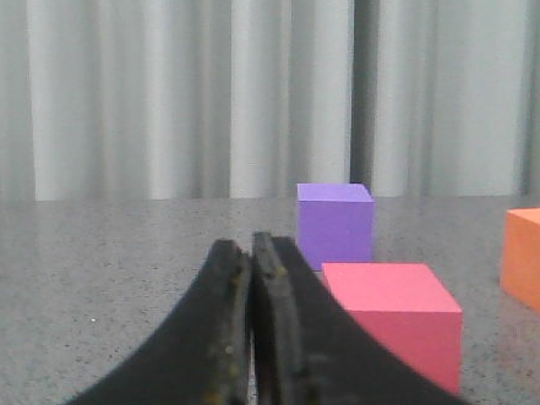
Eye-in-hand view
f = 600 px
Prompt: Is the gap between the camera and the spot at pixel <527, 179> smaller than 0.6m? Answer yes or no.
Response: no

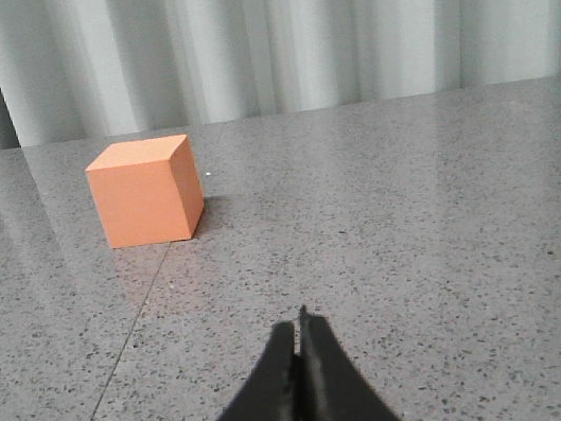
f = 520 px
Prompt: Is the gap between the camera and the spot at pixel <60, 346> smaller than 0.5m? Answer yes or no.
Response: yes

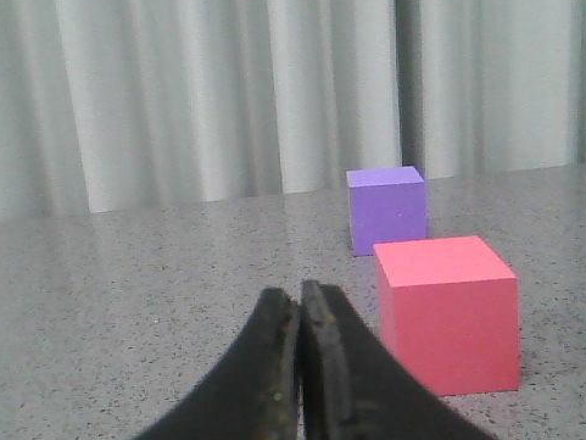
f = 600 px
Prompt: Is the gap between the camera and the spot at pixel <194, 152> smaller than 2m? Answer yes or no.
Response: yes

